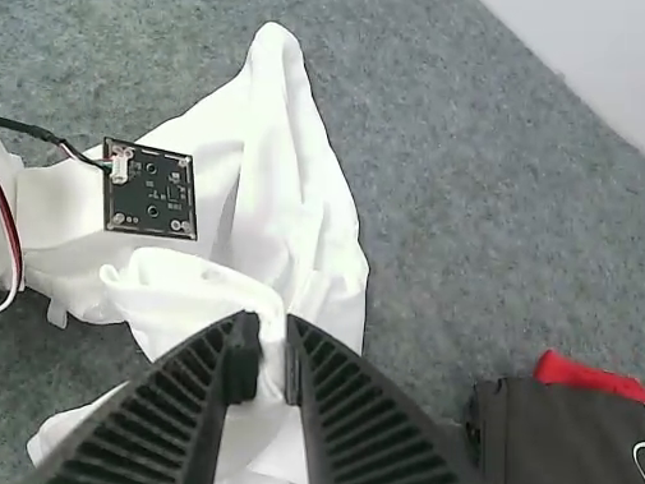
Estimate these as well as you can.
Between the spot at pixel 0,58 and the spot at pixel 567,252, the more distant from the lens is the spot at pixel 567,252.
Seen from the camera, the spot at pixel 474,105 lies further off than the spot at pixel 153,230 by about 9.4 inches.
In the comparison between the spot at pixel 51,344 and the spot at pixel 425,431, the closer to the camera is the spot at pixel 425,431.
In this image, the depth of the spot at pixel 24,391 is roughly 11.7 inches.
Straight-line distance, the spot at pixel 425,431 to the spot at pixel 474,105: 15.8 inches.
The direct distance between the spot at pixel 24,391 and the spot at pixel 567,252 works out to 14.7 inches.
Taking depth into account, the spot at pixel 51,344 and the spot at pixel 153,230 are 5.3 inches apart.
